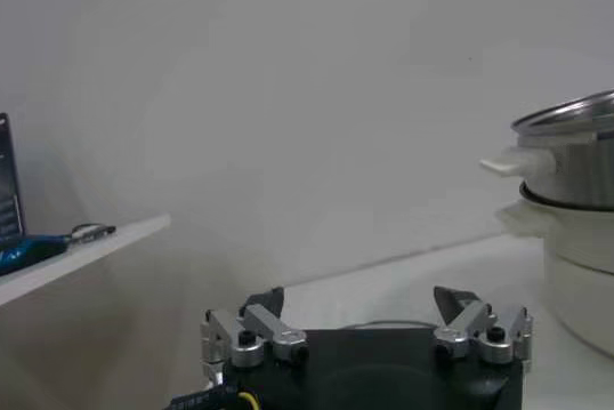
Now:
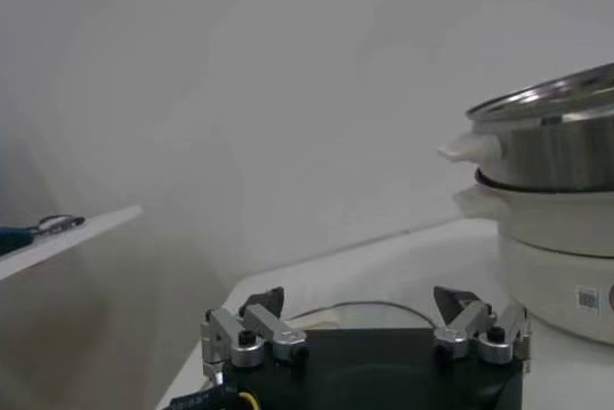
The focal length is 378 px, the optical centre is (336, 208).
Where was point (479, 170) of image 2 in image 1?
[525, 185]
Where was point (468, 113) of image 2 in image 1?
[514, 125]
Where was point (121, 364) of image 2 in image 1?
[143, 376]
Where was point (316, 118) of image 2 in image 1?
[346, 131]
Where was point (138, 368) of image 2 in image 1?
[160, 380]
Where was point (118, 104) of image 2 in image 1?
[151, 116]
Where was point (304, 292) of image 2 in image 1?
[330, 309]
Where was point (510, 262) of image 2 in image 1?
[559, 284]
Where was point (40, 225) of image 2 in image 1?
[73, 233]
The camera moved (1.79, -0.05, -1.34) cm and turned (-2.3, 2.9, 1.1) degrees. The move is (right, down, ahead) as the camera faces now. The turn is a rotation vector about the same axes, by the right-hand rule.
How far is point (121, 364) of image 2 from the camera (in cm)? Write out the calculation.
Match in image 1: (143, 376)
Lens distortion: small
Corrected for the turn = (143, 376) rotated by (2.3, -2.9, -1.1) degrees = (125, 366)
Parallax in x = 125 - 121 = 4 px, too small to triangulate
Depth by eye ~ 86.3 cm
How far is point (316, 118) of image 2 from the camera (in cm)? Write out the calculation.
Match in image 1: (346, 131)
Lens distortion: small
Corrected for the turn = (346, 131) rotated by (2.3, -2.9, -1.1) degrees = (325, 115)
Parallax in x = 325 - 316 = 9 px, too small to triangulate
Depth by eye ~ 70.8 cm
